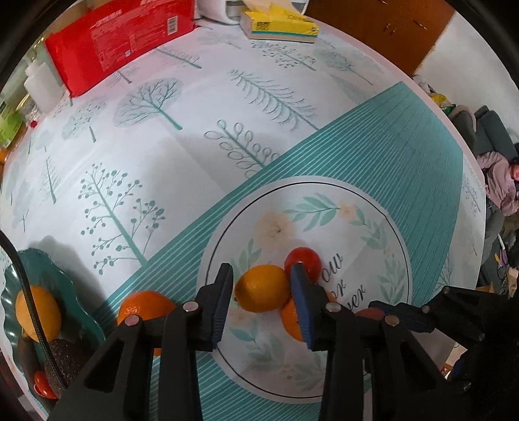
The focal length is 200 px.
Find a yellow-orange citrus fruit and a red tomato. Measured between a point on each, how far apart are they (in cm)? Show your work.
Yellow-orange citrus fruit: at (262, 288), depth ~ 11.4 cm
Red tomato: at (304, 259), depth ~ 13.1 cm
Difference in the image plane ~ 3.2 cm
Depth difference = 13.1 - 11.4 = 1.7 cm
Total distance = sqrt(difference in the image plane**2 + depth difference**2) = sqrt(3.2**2 + 1.7**2) = 3.6 cm
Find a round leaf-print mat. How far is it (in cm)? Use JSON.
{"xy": [349, 226], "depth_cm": 16.2}
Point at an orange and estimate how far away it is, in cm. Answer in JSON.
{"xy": [291, 321], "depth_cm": 11.7}
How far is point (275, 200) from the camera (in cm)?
16.1
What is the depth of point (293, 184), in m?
0.167
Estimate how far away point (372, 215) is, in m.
0.169
